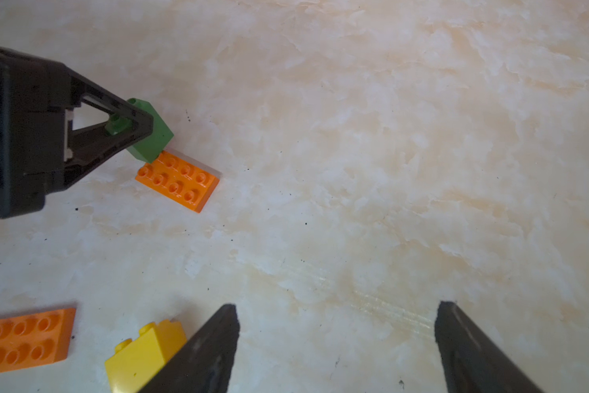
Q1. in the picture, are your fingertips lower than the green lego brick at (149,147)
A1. Yes.

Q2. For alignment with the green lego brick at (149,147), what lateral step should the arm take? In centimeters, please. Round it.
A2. Left 16 cm.

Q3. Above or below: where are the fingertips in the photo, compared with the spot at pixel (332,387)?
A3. Above.

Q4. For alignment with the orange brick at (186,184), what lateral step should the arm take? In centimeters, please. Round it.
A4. Left 13 cm.

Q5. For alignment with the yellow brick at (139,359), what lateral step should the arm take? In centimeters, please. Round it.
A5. Left 12 cm.

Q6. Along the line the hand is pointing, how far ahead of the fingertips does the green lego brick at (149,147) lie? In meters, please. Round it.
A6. 0.14 m.

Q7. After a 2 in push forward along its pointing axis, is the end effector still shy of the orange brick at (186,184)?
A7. Yes.

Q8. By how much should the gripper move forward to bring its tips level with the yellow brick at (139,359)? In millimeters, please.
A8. 34 mm.

